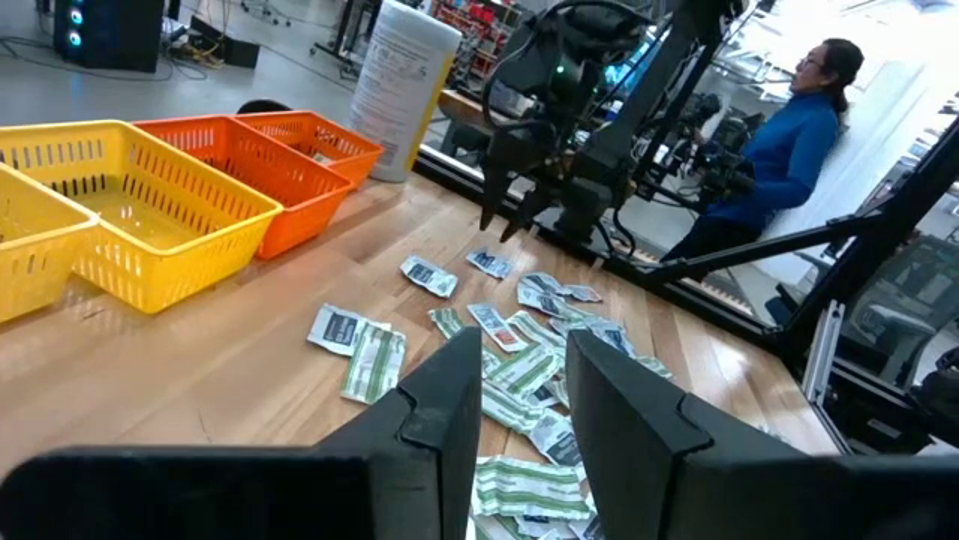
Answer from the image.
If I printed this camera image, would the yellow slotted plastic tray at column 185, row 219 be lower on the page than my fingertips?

no

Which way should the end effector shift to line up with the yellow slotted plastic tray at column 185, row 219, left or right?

left

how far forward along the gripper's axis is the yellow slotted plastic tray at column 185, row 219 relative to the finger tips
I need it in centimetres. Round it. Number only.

27

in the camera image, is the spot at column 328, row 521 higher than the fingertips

no

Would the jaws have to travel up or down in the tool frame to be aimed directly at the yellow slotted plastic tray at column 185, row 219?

down

